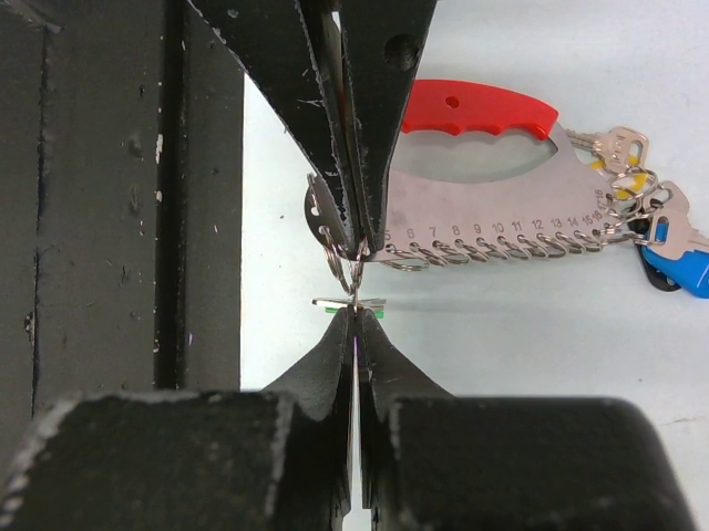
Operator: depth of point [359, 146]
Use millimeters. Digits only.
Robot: 116
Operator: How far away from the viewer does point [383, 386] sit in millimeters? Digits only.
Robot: 82
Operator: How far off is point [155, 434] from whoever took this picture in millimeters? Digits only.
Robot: 33
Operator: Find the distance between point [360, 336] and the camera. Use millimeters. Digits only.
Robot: 115
